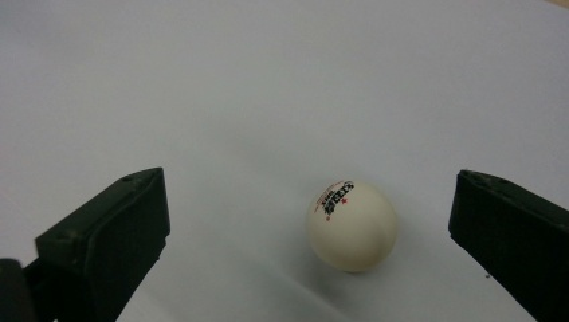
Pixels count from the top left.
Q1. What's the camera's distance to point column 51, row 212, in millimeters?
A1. Approximately 148 millimeters

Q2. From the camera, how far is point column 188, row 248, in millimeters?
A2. Approximately 142 millimeters

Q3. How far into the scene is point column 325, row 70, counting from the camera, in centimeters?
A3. Approximately 20.9 centimeters

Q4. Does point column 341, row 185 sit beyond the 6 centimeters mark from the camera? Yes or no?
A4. Yes

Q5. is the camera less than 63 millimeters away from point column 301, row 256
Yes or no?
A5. No

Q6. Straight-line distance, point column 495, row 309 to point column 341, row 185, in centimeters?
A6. Approximately 9.6 centimeters

